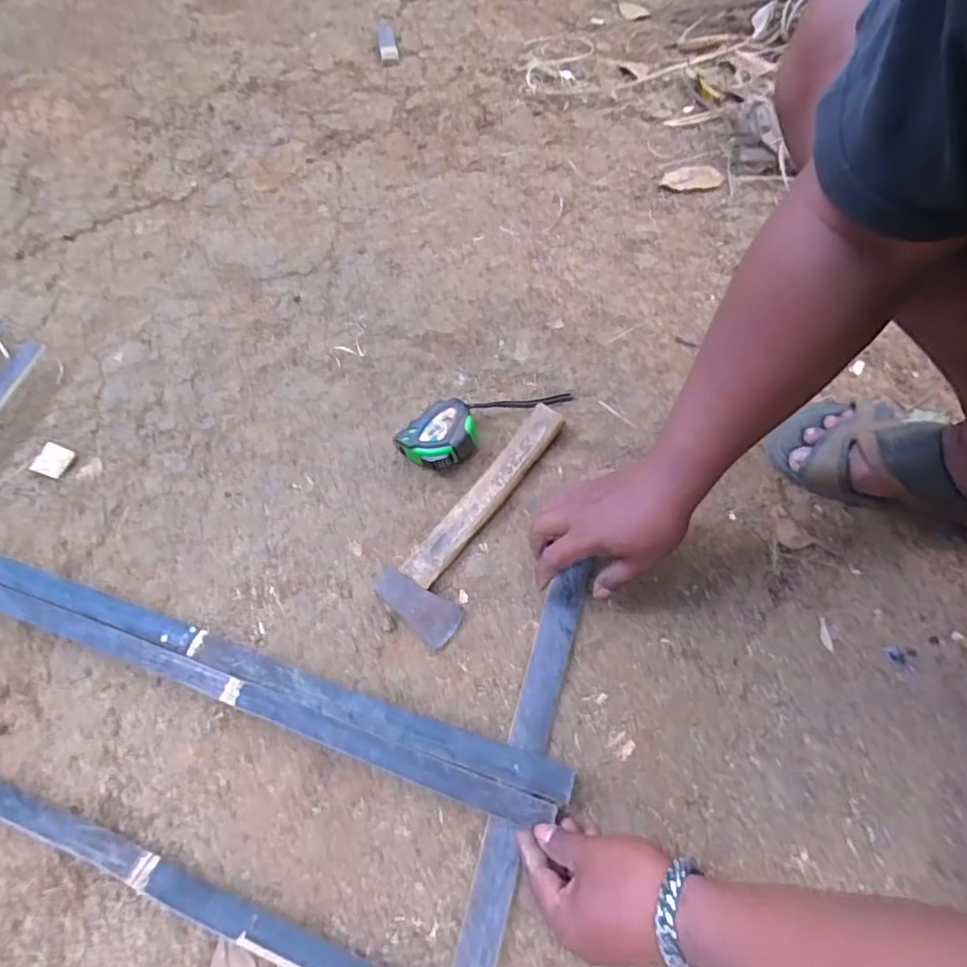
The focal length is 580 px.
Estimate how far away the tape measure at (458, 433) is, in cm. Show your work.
Opposite edges: (433, 470), (569, 393)
Real span ≈ 17.3 cm
Span in pixels = √((569 − 433)² + (470 − 393)²) = 156 px
Distance from the camera = focal length × real span ÷ span in pixels = 580 × 17.3 ÷ 156 = 64.3 cm
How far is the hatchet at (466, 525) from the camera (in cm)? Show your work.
Opposite edges: (563, 418), (391, 609)
Real span ≈ 26.9 cm
Span in pixels = √((563 − 391)² + (609 − 418)²) = 257 px
Distance from the camera = focal length × real span ÷ span in pixels = 580 × 26.9 ÷ 257 = 60.7 cm
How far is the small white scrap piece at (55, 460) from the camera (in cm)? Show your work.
Opposite edges: (36, 456), (68, 470)
Real span ≈ 4.1 cm
Span in pixels = √((68 − 36)² + (470 − 456)²) = 35 px
Distance from the camera = focal length × real span ÷ span in pixels = 580 × 4.1 ÷ 35 = 67.9 cm
